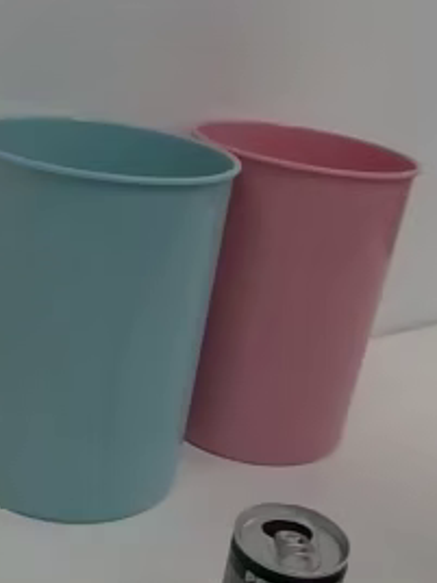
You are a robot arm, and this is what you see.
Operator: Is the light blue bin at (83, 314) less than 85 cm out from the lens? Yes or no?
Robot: yes
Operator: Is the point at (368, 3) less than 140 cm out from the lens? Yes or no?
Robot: yes
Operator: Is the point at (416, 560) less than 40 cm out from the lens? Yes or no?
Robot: no
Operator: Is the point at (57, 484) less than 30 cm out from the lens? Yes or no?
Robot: no
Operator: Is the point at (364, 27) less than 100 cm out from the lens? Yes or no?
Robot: yes
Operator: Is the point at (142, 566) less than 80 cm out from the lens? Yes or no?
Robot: yes
